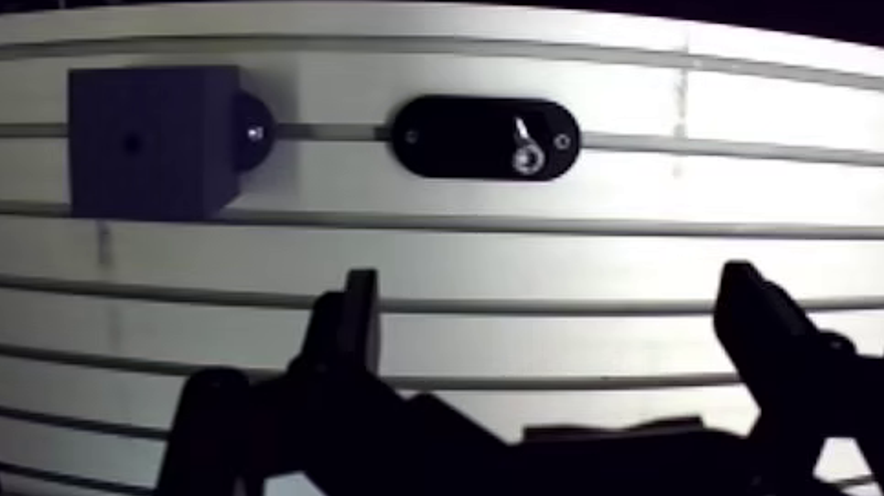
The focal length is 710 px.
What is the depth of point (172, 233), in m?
0.400
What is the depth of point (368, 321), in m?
0.142
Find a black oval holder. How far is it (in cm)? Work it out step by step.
Pixel: (462, 138)
Endpoints: (385, 134), (581, 142)
Size in the image = √((581 − 385)² + (142 − 134)²) = 196 px
Physical size ≈ 10.7 cm
Distance from the camera = focal length × physical size / size in the image = 710 × 10.7 / 196 = 38.8 cm
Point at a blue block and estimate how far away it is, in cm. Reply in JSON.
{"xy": [150, 140], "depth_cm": 31.9}
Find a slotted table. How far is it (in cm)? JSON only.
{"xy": [571, 266], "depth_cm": 40.6}
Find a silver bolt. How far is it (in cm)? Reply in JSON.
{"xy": [526, 149], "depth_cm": 37.8}
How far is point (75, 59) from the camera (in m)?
0.379
